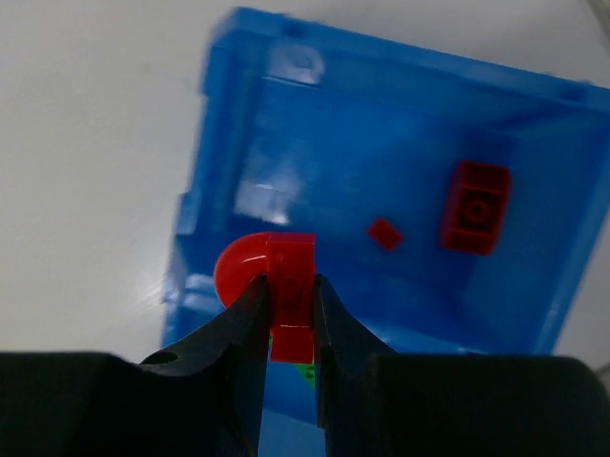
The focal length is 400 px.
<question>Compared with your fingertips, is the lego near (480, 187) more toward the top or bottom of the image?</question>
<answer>top</answer>
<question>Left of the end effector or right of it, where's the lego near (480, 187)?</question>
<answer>right</answer>
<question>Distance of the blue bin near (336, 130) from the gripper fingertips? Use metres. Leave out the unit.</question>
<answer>0.192</answer>
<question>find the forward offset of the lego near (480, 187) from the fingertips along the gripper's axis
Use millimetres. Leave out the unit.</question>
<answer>117</answer>
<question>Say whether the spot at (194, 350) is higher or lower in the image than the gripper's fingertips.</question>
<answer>lower</answer>
